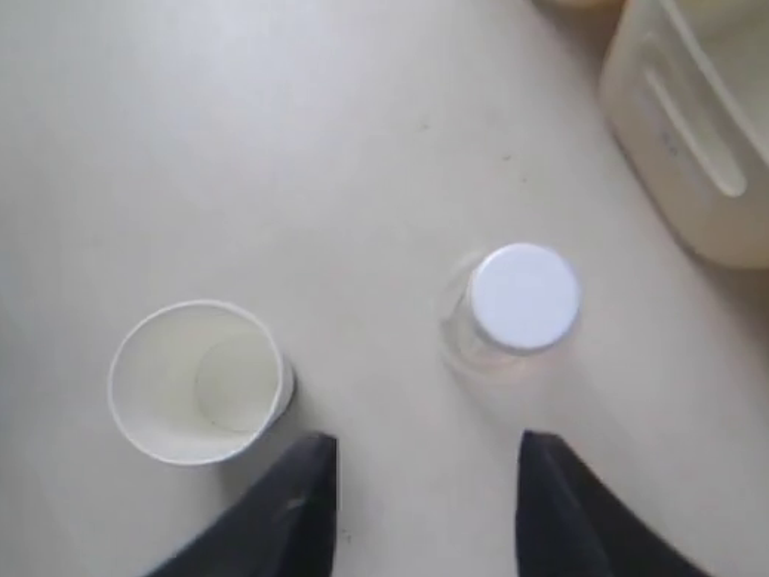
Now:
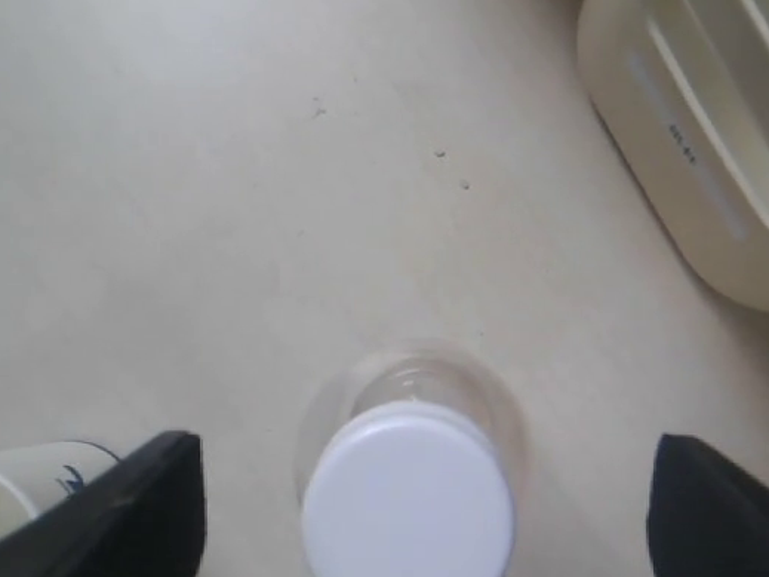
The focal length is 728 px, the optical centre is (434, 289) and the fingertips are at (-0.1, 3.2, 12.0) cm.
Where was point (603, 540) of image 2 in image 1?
[618, 424]
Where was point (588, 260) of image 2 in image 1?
[608, 234]
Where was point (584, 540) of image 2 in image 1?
[604, 423]
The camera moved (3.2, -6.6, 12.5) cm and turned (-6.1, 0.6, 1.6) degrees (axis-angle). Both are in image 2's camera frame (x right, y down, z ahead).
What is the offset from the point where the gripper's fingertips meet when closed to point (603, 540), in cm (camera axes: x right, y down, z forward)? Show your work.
In image 1: (618, 424)
Lens distortion: small
Without the rotation = (618, 424) rotated by (6.1, -0.6, -1.6) degrees = (610, 340)
Parallax in y = 340 − 540 = -200 px
Pixels from centre = 340 − 289 = 51 px
Depth = (focal length × move down − pixels from centre × move ahead) / parallax = (728 × (-6.6) − 51 × 12.5) / (-200) = (-4804.8 − 637.5) / (-200) = -5442.3 / (-200) = 27.2 cm
Right of the camera = (x − centre x) × depth / focal length = (603 − 434) × 27.2 / 728 = 6.3 cm
Down from the camera = (y − centre y) × depth / focal length = (540 − 289) × 27.2 / 728 = 9.4 cm
Offset = (right, down, depth) − fingertips = (6.3, 9.4, 27.2) − (-0.1, 3.2, 12.0) = (6.4, 6.2, 15.2) cm
If I closed now, would that point be between the fingertips? no
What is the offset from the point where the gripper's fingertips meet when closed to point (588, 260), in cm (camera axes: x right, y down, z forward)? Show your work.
In image 1: (608, 234)
Lens distortion: small
Without the rotation = (608, 234) rotated by (6.1, -0.6, -1.6) degrees = (600, 151)
Parallax in y = 151 − 260 = -109 px
Pixels from centre = 151 − 289 = -138 px
Depth = (focal length × move down − pixels from centre × move ahead) / parallax = (728 × (-6.6) − (-138) × 12.5) / (-109) = (-4804.8 − (-1725)) / (-109) = -3079.8 / (-109) = 28.3 cm
Right of the camera = (x − centre x) × depth / focal length = (588 − 434) × 28.3 / 728 = 6.0 cm
Down from the camera = (y − centre y) × depth / focal length = (260 − 289) × 28.3 / 728 = -1.1 cm
Offset = (right, down, depth) − fingertips = (6.0, -1.1, 28.3) − (-0.1, 3.2, 12.0) = (6.1, -4.3, 16.3) cm
If I closed now, would that point be between the fingertips? no
